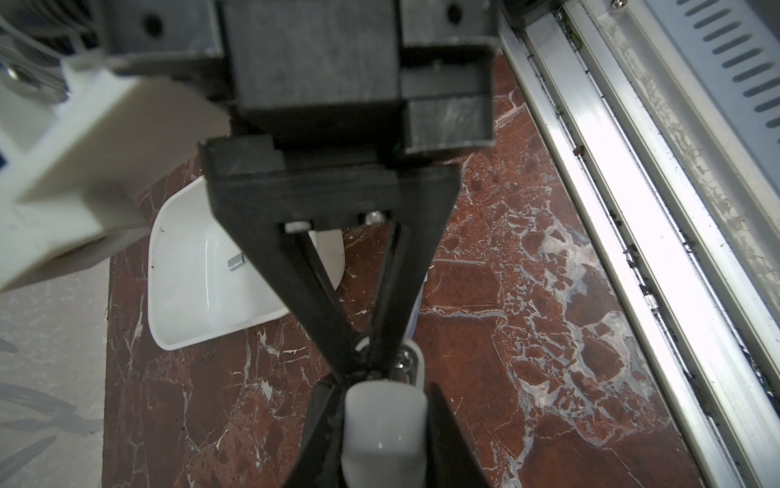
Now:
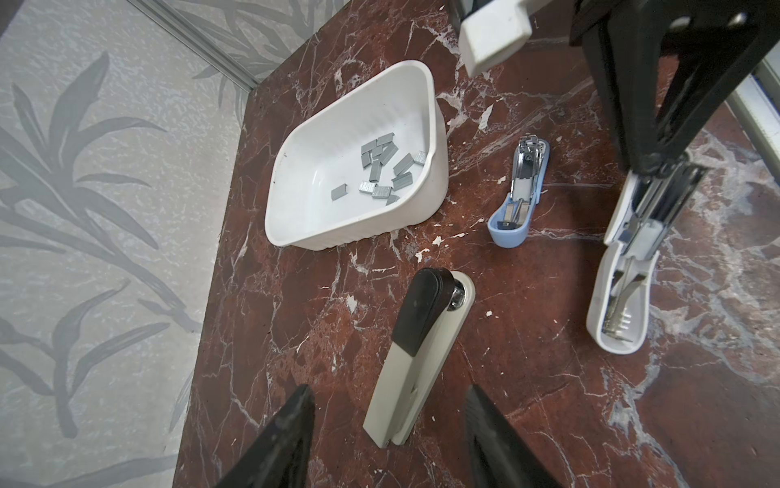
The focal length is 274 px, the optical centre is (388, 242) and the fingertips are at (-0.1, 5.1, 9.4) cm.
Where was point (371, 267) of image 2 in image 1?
[282, 348]
